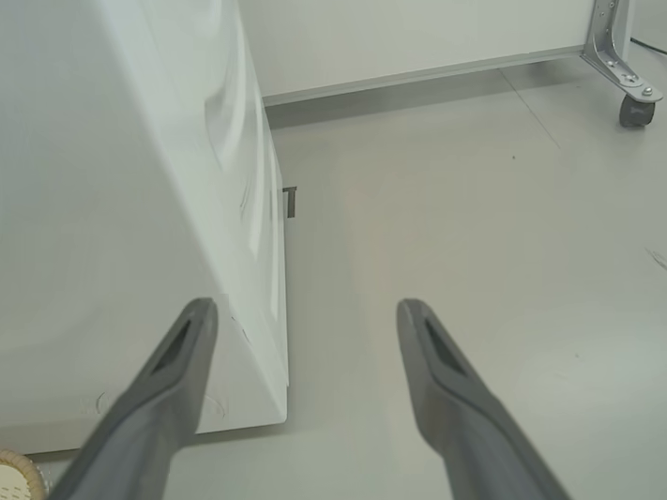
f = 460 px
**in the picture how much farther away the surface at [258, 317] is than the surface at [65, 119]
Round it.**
Close to 0.17 m.

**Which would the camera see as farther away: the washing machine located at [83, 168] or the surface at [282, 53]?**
It's the surface at [282, 53].

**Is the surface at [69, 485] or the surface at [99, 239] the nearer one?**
The closer one is the surface at [69, 485].

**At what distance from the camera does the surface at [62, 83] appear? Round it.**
It's 0.18 m away.

